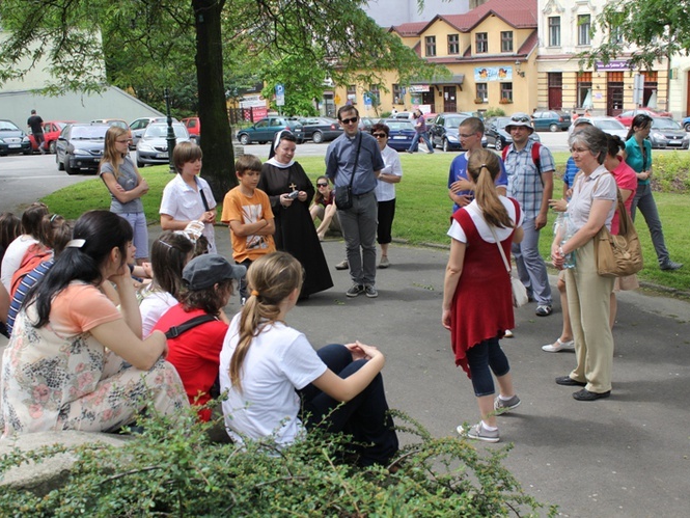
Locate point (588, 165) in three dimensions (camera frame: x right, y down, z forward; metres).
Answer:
(1.73, -0.66, 5.55)

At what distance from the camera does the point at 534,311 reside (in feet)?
26.1

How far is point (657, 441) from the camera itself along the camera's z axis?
5.15 metres

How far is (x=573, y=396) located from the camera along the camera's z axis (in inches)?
231

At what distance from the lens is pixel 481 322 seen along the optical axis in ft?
16.6

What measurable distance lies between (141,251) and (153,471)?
5698 mm

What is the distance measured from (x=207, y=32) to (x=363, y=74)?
12.8 ft

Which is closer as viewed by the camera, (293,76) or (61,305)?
(61,305)

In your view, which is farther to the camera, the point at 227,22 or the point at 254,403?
the point at 227,22

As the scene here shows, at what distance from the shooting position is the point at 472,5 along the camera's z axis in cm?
7371

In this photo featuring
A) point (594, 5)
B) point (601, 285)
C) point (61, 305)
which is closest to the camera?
point (61, 305)

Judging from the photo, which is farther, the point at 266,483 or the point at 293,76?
the point at 293,76

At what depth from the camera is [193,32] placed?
17.0m

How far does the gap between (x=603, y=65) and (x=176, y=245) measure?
7101 mm

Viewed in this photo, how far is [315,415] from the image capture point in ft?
12.8

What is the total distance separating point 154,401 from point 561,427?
2.99 metres

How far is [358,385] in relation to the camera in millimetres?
3789

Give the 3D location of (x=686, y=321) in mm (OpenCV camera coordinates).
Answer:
(3351, 611, 7681)

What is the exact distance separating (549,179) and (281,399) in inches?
184

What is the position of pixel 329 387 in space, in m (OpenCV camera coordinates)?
(-0.07, 0.61, 3.69)

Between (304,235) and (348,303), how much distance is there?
0.89m

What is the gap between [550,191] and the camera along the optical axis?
24.5 ft

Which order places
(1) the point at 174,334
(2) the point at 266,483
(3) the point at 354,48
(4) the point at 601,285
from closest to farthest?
(2) the point at 266,483 → (1) the point at 174,334 → (4) the point at 601,285 → (3) the point at 354,48
